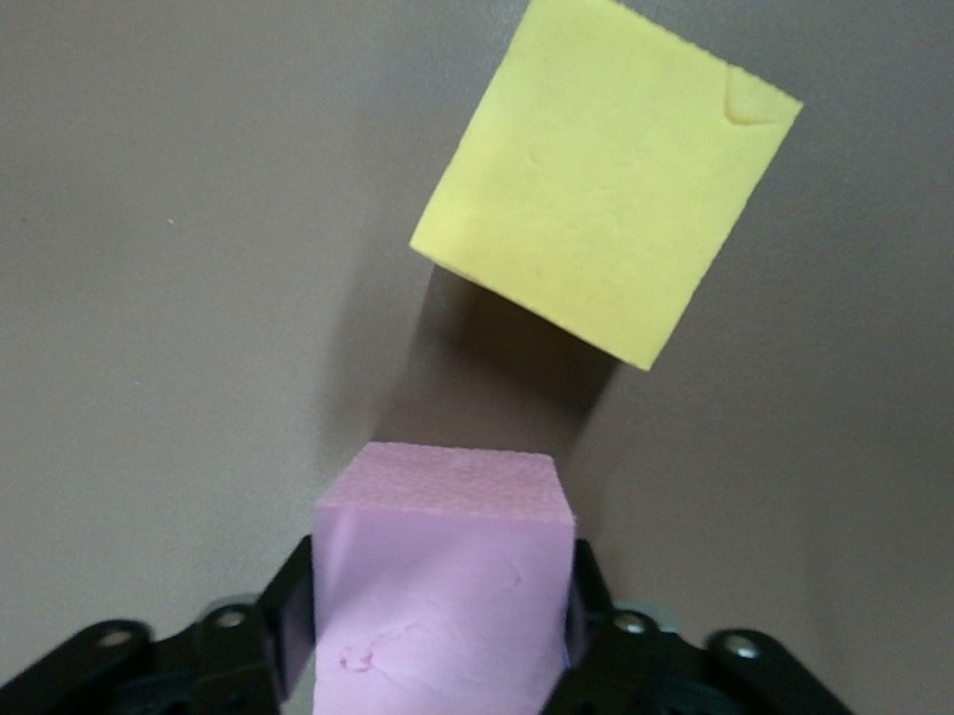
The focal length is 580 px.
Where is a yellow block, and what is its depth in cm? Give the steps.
Position in the image: (605, 186)
Edges: (530, 312), (675, 36)
Span in pixels = √((675 - 530)² + (312 - 36)²) = 312 px
Physical span ≈ 6.3 cm
Depth = focal length · physical span / span in pixels = 580 · 6.3 / 312 = 11.7 cm
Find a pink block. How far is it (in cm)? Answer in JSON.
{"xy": [438, 581], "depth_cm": 13.2}
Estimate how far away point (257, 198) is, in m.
0.18
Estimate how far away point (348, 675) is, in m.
0.13
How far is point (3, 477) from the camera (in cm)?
19.7
